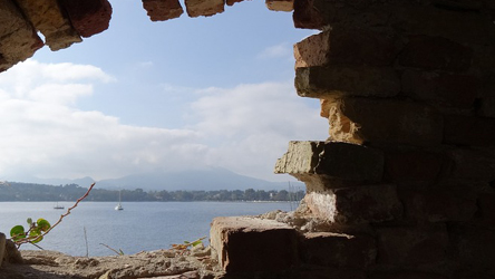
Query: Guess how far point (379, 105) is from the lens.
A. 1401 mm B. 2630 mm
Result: A
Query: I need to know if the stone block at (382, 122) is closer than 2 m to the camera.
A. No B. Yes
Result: B
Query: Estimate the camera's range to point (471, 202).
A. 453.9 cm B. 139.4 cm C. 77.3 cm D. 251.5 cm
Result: B
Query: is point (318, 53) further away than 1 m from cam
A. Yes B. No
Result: A
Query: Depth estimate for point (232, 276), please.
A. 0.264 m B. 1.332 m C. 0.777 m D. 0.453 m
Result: B
